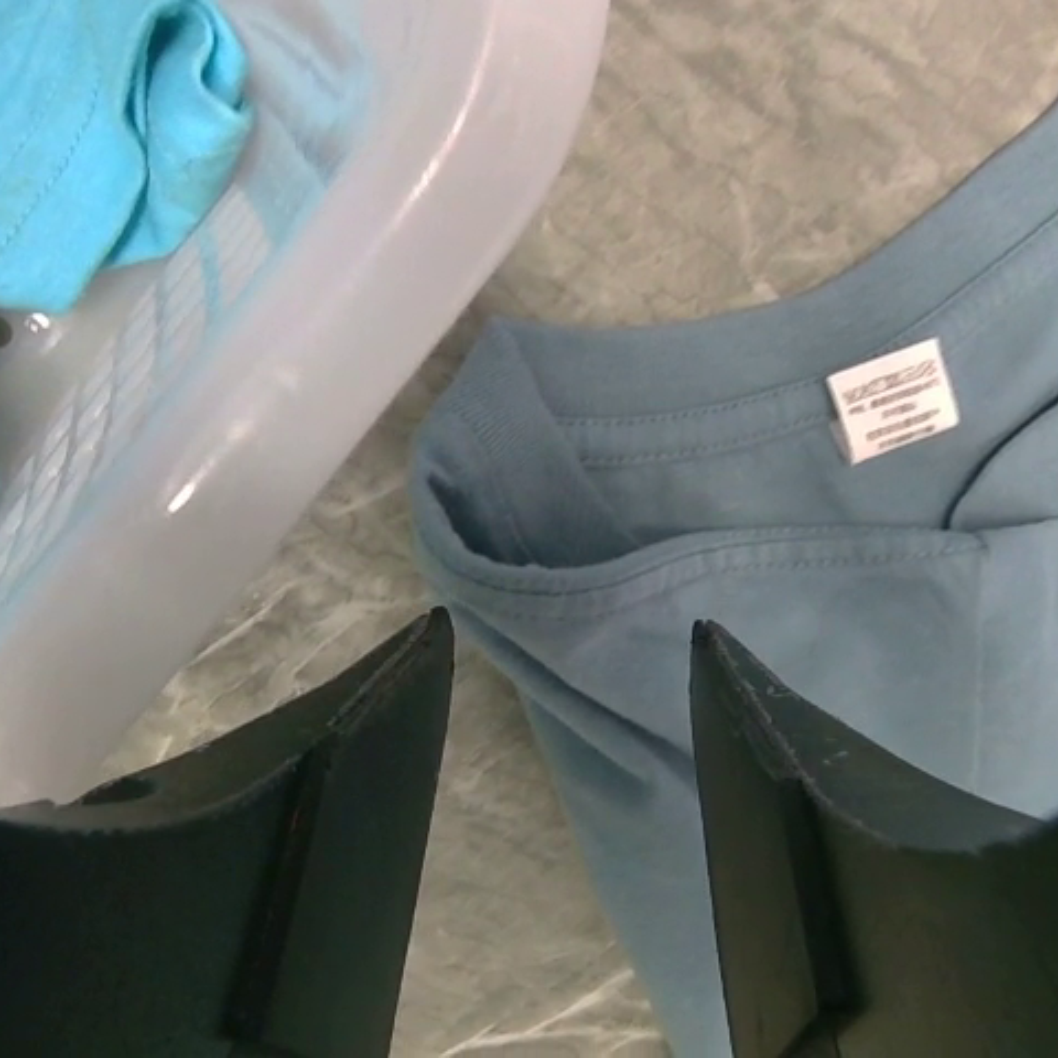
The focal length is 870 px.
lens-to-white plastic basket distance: 70 millimetres
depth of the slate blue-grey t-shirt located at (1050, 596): 225 millimetres
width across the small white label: 27 millimetres
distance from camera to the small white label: 193 millimetres
